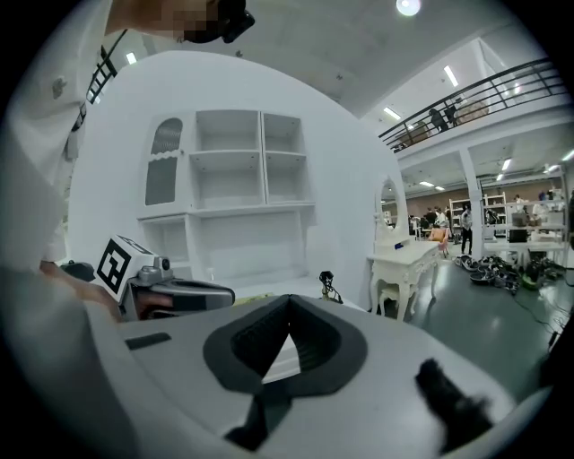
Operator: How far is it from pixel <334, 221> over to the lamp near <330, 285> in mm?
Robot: 696 mm.
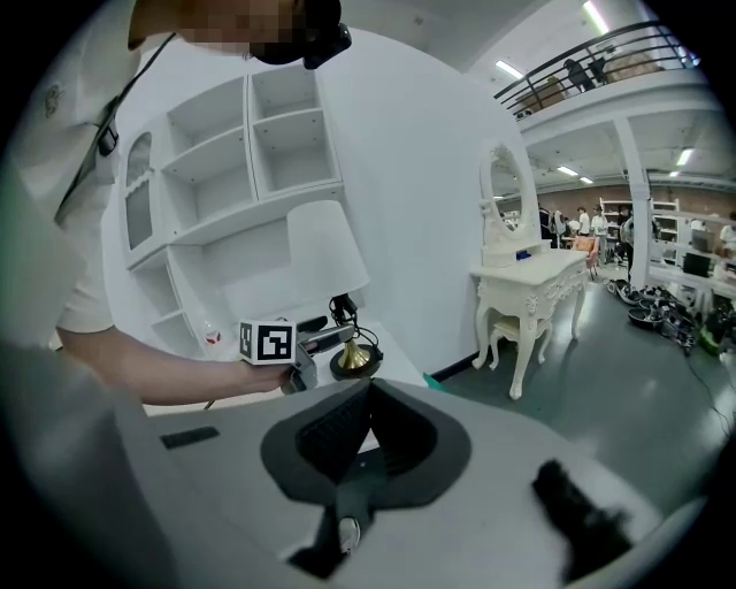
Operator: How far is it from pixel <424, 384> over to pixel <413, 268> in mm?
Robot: 692 mm.
